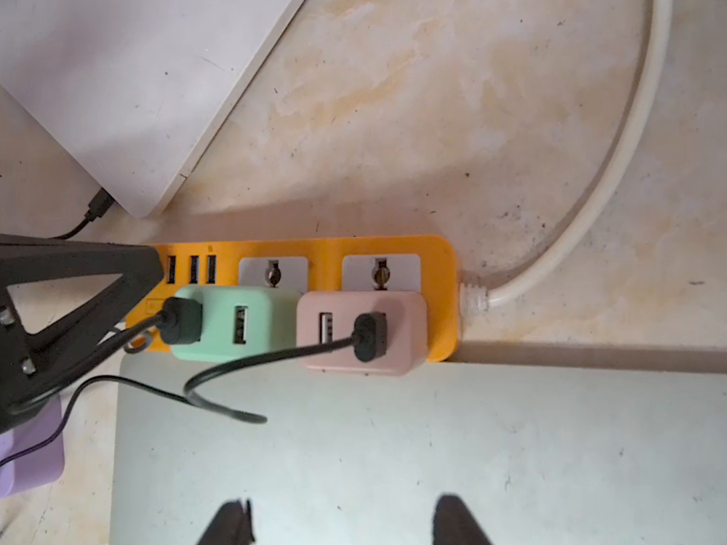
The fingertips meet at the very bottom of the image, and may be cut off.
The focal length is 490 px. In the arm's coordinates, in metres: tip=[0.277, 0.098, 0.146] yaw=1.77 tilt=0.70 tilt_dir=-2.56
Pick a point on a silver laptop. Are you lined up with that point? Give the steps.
Silver laptop: pixel (575, 455)
Going straight down, the gripper lands at: (422, 442)
Offset right in the picture ≈ 0.060 m
Offset up in the picture ≈ -0.002 m
Picture right, in the arm's axes = (cos(yaw), sin(yaw)) = (cos(1.77), sin(1.77)) = (-0.198, 0.980)
Picture up, in the arm's axes = (-sin(yaw), cos(yaw)) = (-0.980, -0.198)
Move = offset right * picture right + offset up * picture up = 0.060 * (-0.198, 0.980) + (-0.002) * (-0.980, -0.198) = (-0.010, 0.059) m
New position = tip + move = (0.277, 0.098) + (-0.010, 0.059) = (0.267, 0.157) m
Distance to move = sqrt((-0.010)^2 + 0.059^2) = 0.060 m
Lined up (within 0.02 m)? 0.060 >= 0.02, so no
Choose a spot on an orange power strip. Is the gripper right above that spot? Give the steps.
Orange power strip: pixel (440, 254)
Going straight down, the gripper lands at: (422, 442)
Offset right in the picture ≈ 0.012 m
Offset up in the picture ≈ 0.072 m
Picture right, in the arm's axes = (cos(yaw), sin(yaw)) = (cos(1.77), sin(1.77)) = (-0.198, 0.980)
Picture up, in the arm's axes = (-sin(yaw), cos(yaw)) = (-0.980, -0.198)
Move = offset right * picture right + offset up * picture up = 0.012 * (-0.198, 0.980) + 0.072 * (-0.980, -0.198) = (-0.073, -0.002) m
New position = tip + move = (0.277, 0.098) + (-0.073, -0.002) = (0.204, 0.096) m
Distance to move = sqrt((-0.073)^2 + (-0.002)^2) = 0.073 m
Lined up (within 0.02 m)? 0.073 >= 0.02, so no
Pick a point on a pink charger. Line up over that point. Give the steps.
Pink charger: pixel (395, 338)
Going straight down, the gripper lands at: (422, 442)
Offset right in the picture ≈ 0.002 m
Offset up in the picture ≈ 0.038 m
Picture right, in the arm's axes = (cos(yaw), sin(yaw)) = (cos(1.77), sin(1.77)) = (-0.198, 0.980)
Picture up, in the arm's axes = (-sin(yaw), cos(yaw)) = (-0.980, -0.198)
Move = offset right * picture right + offset up * picture up = 0.002 * (-0.198, 0.980) + 0.038 * (-0.980, -0.198) = (-0.038, -0.006) m
New position = tip + move = (0.277, 0.098) + (-0.038, -0.006) = (0.239, 0.092) m
Distance to move = sqrt((-0.038)^2 + (-0.006)^2) = 0.038 m
Already lined up (within 0.02 m)? 0.038 >= 0.02, so no
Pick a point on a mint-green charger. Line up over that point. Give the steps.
Mint-green charger: pixel (212, 331)
Going straight down, the gripper lands at: (422, 442)
Offset right in the picture ≈ -0.064 m
Offset up in the picture ≈ 0.041 m
Picture right, in the arm's axes = (cos(yaw), sin(yaw)) = (cos(1.77), sin(1.77)) = (-0.198, 0.980)
Picture up, in the arm's axes = (-sin(yaw), cos(yaw)) = (-0.980, -0.198)
Move = offset right * picture right + offset up * picture up = -0.064 * (-0.198, 0.980) + 0.041 * (-0.980, -0.198) = (-0.028, -0.071) m
New position = tip + move = (0.277, 0.098) + (-0.028, -0.071) = (0.249, 0.027) m
Distance to move = sqrt((-0.028)^2 + (-0.071)^2) = 0.076 m
Already lined up (within 0.02 m)? 0.076 >= 0.02, so no
